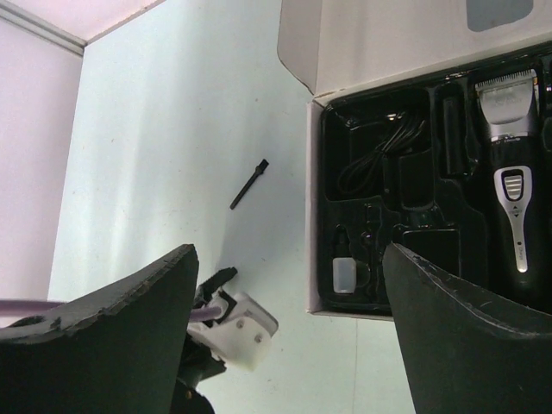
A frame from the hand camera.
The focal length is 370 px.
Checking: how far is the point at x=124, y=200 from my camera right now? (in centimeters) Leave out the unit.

65.1

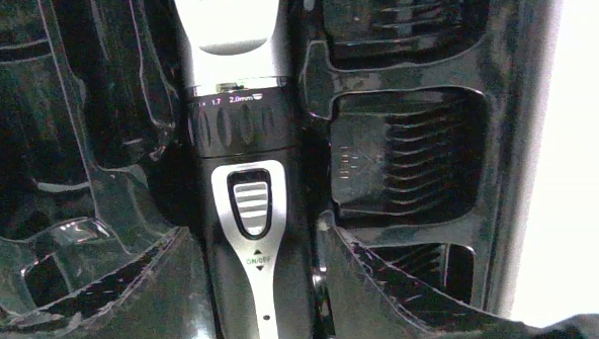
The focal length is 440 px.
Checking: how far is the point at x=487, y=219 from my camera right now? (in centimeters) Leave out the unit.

16.7

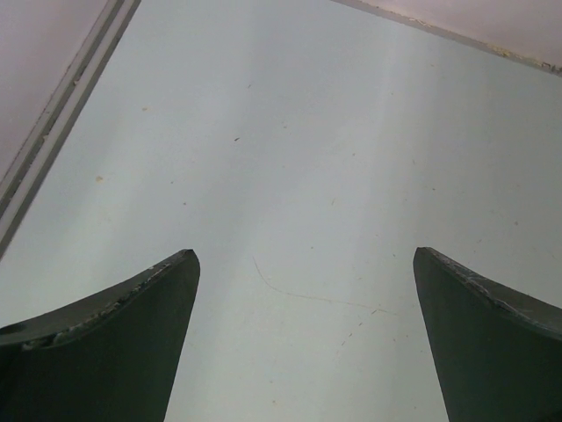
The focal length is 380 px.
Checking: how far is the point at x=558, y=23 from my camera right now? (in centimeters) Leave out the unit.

47.3

